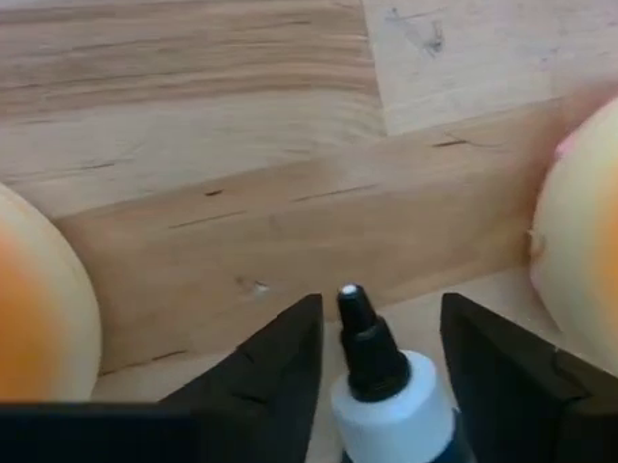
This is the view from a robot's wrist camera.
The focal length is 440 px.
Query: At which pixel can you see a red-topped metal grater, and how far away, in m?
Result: I'd need a view that shows the red-topped metal grater, and this one doesn't.
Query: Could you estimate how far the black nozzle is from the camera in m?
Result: 0.095 m
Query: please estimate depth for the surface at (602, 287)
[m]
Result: 0.092 m
